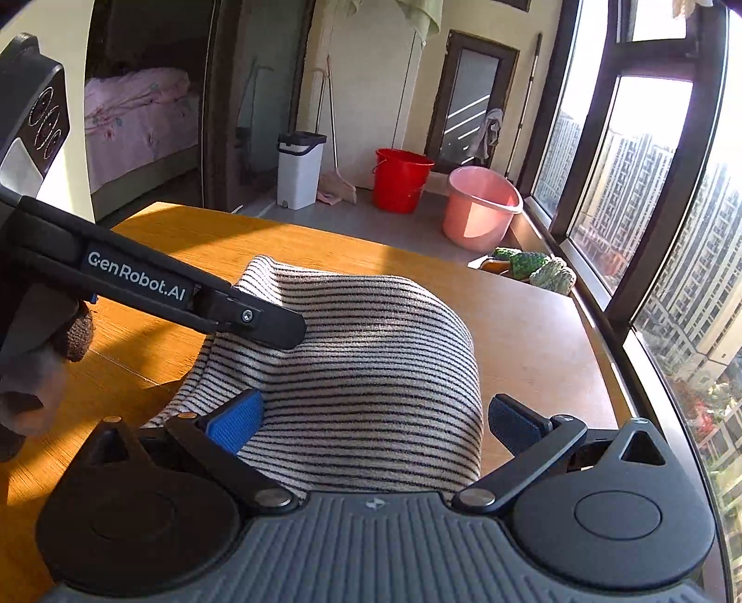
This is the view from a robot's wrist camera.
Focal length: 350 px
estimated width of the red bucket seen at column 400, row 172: 0.27 metres.
